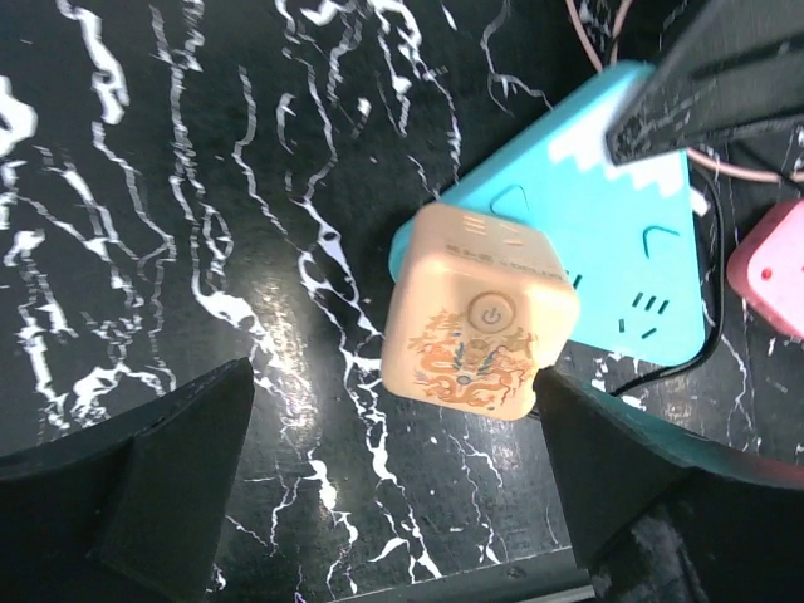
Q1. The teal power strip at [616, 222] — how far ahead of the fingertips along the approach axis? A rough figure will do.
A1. Around 8cm

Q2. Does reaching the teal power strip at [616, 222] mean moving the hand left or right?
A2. Right

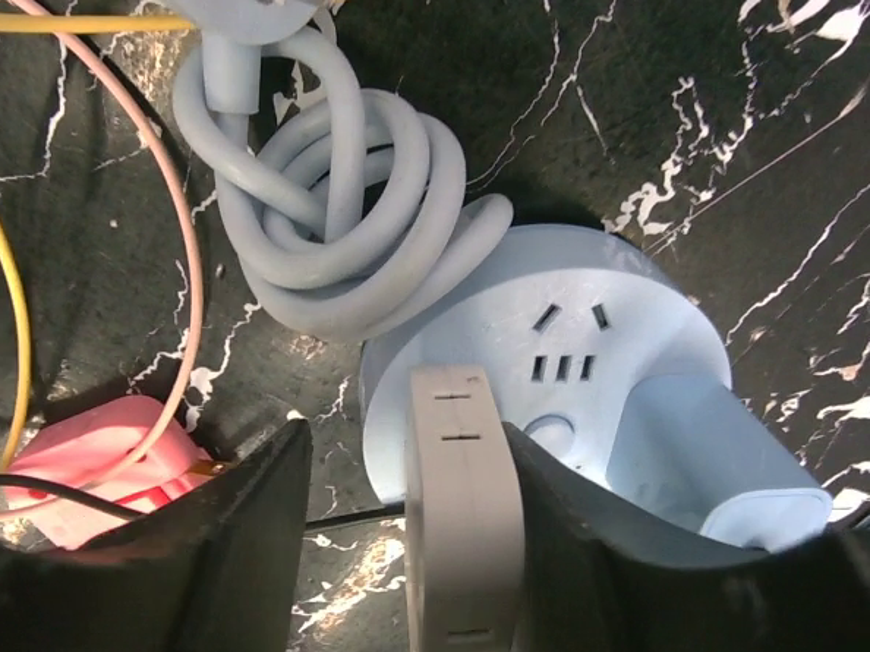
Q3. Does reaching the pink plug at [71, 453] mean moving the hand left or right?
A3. Left

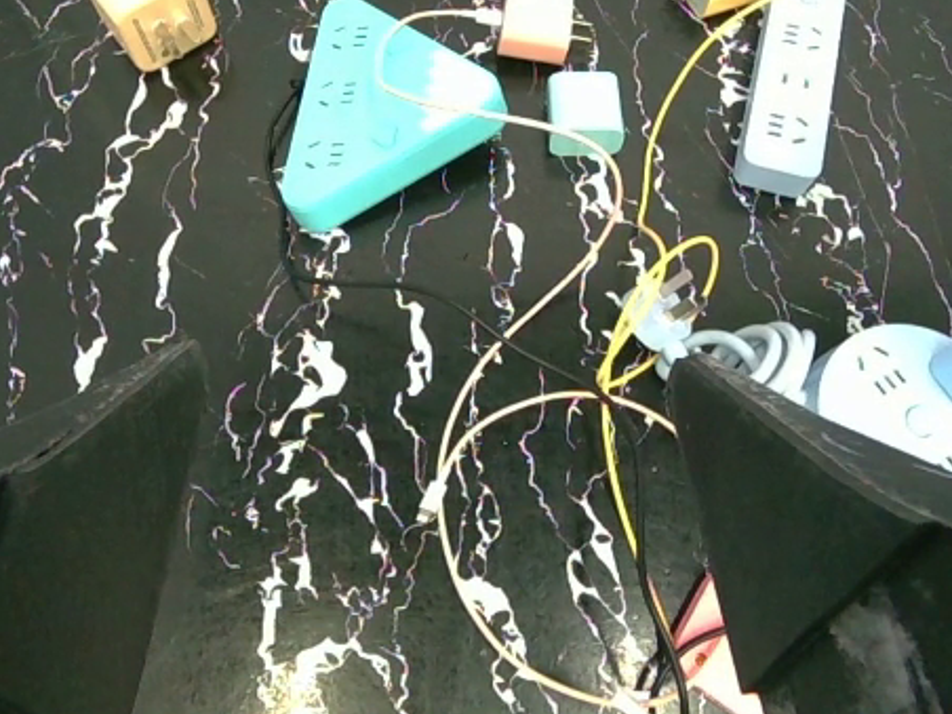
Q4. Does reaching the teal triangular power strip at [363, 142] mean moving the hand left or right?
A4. Left

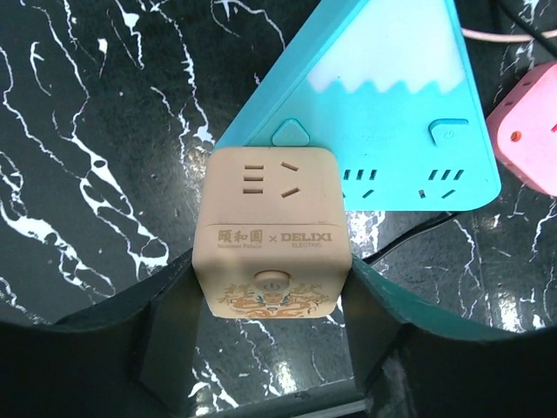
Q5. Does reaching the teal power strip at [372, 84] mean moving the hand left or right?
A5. Right

